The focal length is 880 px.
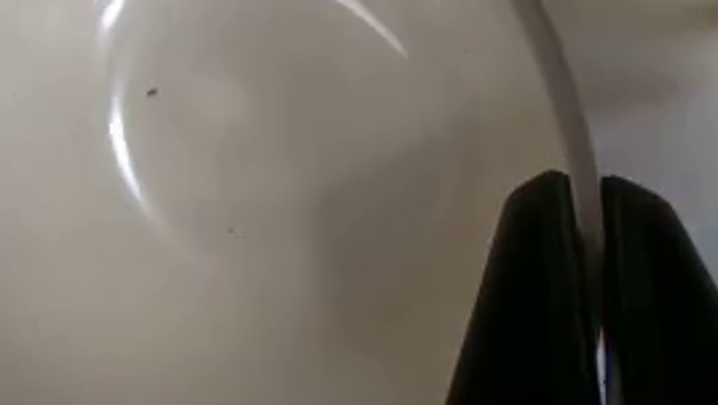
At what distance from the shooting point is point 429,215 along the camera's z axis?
0.540ft

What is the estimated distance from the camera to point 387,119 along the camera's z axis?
0.167 metres

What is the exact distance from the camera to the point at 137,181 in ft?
0.622

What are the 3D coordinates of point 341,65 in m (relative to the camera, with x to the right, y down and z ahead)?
(-0.003, -0.026, 0.169)

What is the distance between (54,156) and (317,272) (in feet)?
0.190

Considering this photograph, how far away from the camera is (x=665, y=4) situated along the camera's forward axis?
0.747 ft

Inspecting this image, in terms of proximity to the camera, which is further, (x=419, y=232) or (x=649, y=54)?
(x=649, y=54)

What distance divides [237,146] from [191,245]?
0.075ft

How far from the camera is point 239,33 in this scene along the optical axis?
176 millimetres

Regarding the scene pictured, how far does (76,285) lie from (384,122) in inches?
2.83

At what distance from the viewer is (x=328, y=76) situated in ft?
0.561

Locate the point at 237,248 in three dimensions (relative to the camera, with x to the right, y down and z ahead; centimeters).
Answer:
(-2.4, 0.9, 18.4)

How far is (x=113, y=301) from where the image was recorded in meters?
0.188

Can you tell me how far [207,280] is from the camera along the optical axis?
7.33 inches

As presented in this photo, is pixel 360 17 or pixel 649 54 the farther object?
pixel 649 54

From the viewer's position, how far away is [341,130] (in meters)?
0.172

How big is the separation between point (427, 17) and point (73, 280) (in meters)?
0.090

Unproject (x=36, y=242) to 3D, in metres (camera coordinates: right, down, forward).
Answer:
(-0.063, 0.008, 0.190)

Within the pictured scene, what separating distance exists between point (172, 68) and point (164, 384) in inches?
2.45
